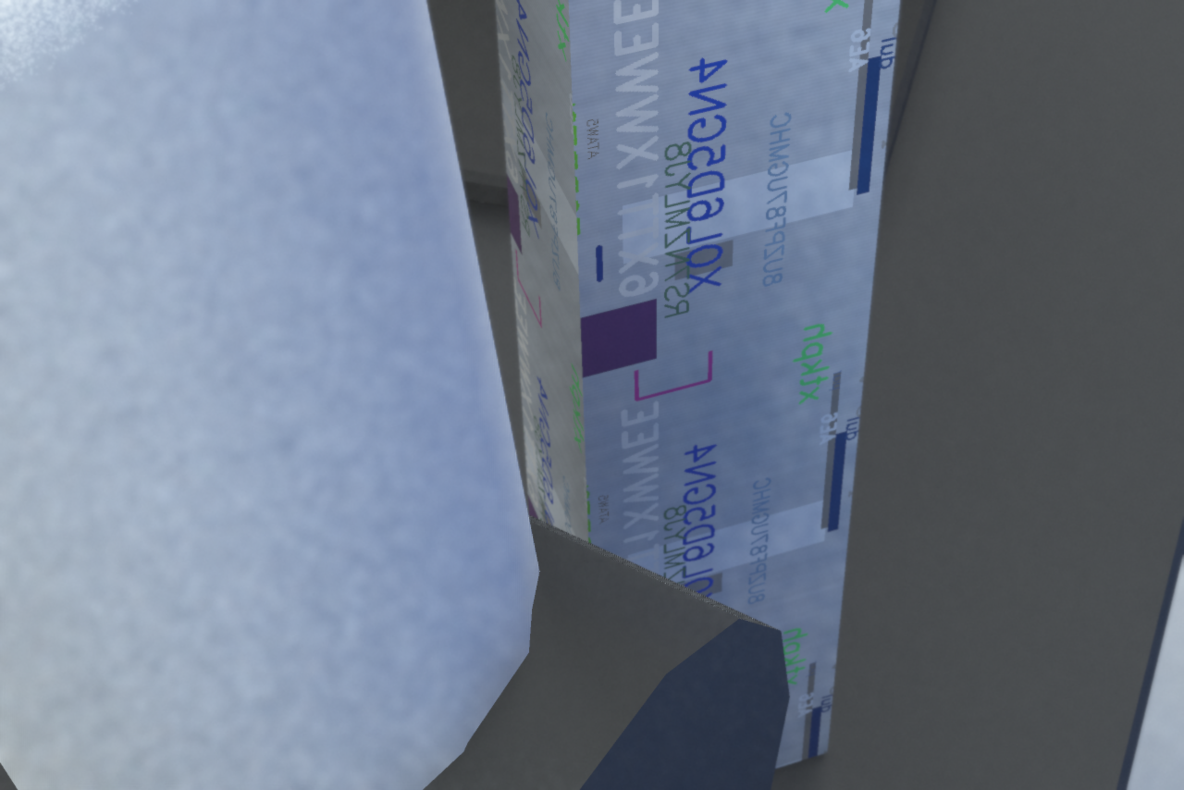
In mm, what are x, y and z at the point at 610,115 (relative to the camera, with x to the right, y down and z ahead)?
(3, -38, 283)

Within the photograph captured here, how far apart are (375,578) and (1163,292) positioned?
1.127 feet

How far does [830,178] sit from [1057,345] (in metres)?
0.203

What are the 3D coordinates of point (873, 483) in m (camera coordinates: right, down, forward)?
(0.062, 0.020, 0.463)

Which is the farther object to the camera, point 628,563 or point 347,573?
point 628,563

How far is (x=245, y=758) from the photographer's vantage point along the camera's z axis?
0.701ft

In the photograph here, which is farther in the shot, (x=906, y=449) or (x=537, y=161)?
(x=906, y=449)

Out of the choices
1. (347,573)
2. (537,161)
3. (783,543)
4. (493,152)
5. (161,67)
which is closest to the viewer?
(161,67)

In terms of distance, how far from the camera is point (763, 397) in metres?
0.333

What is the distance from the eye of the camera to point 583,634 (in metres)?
0.245

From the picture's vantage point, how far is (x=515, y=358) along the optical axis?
1.620 ft

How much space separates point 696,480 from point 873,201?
0.190 ft

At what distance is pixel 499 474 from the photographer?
223 mm

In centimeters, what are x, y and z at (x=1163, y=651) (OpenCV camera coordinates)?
(34.2, 15.4, 125.5)

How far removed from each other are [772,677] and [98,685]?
108 millimetres

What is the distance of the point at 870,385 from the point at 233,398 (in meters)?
0.325

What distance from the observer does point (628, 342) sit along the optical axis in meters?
0.315

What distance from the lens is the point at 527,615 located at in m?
0.244

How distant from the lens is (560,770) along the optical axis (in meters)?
0.232

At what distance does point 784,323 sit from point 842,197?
0.95 inches

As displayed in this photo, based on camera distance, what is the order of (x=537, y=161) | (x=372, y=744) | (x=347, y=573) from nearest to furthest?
(x=347, y=573) < (x=372, y=744) < (x=537, y=161)

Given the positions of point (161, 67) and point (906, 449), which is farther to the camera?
point (906, 449)

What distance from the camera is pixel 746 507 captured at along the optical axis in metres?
0.351
